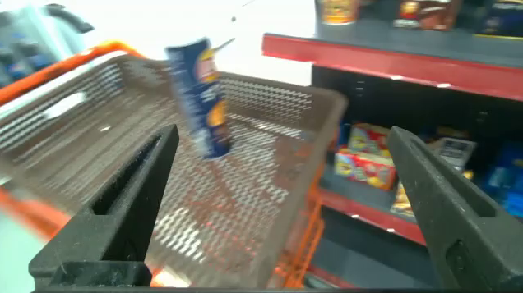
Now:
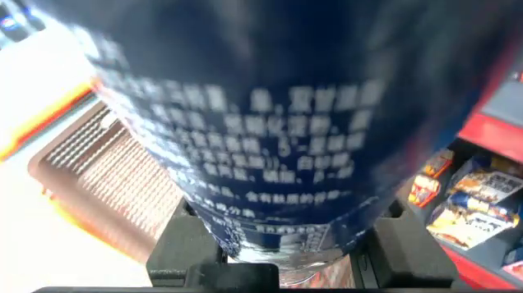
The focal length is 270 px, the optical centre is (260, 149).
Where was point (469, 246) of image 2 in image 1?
hidden
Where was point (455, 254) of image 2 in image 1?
hidden
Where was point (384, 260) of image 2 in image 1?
on the gripper
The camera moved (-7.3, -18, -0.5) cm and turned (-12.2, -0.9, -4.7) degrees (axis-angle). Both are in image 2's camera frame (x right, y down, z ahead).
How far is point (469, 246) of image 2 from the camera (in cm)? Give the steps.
Match in image 1: hidden, so can't triangulate
Estimated depth ~ 66.8 cm
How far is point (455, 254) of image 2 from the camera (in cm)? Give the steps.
Match in image 1: hidden, so can't triangulate
Estimated depth ~ 68.2 cm
